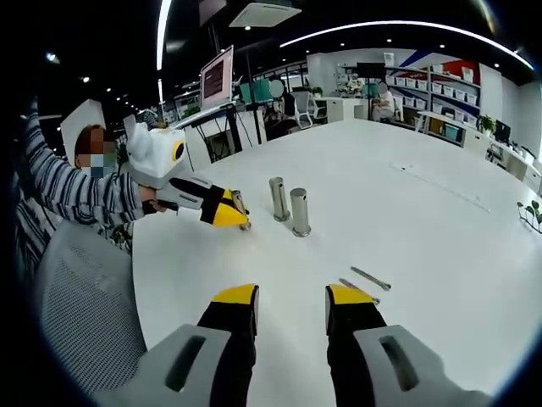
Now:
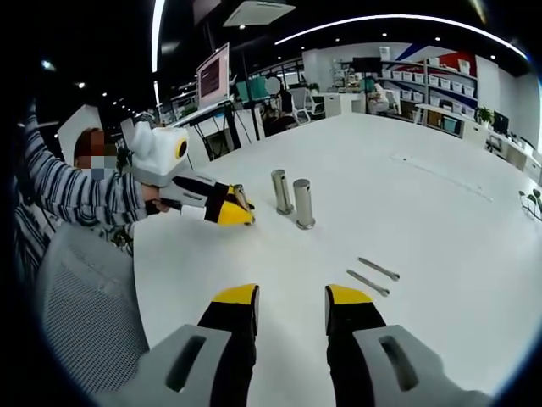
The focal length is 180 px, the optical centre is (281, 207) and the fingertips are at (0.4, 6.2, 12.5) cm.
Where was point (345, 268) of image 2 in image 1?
[338, 276]
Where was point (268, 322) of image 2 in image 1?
[266, 324]
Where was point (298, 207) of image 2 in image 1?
[294, 214]
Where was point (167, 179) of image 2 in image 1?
[163, 181]
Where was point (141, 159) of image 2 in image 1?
[138, 161]
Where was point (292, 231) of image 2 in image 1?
[288, 237]
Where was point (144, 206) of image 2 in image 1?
[141, 206]
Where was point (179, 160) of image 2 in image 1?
[176, 163]
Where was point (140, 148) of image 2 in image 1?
[137, 150]
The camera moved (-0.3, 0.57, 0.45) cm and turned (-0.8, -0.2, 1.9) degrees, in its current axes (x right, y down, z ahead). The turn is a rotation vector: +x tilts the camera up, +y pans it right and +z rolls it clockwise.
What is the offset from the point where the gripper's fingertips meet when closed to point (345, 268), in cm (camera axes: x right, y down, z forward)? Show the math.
Same point in image 1: (338, 276)
Lens distortion: small
Corrected for the turn = (338, 276) rotated by (0.8, 0.2, -1.9) degrees = (341, 271)
Parallax in x = 341 − 345 = -4 px, too small to triangulate
Depth ≈ 17.8 cm
Right of the camera ≈ 7.0 cm
Down from the camera ≈ 6.6 cm
From the fingertips = (right, down, depth) − fingertips = (7.0, 6.6, 17.8) − (0.4, 6.2, 12.5) = (6.6, 0.4, 5.3) cm
Between the fingers? no
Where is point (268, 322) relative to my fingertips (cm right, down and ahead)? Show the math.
Same point in image 1: (266, 324)
Lens distortion: too large to triangulate
Depth ≈ 14.4 cm
Right of the camera ≈ -1.3 cm
Down from the camera ≈ 10.8 cm
From the fingertips = (right, down, depth) − fingertips = (-1.3, 10.8, 14.4) − (0.4, 6.2, 12.5) = (-1.7, 4.6, 1.9) cm
Between the fingers? no
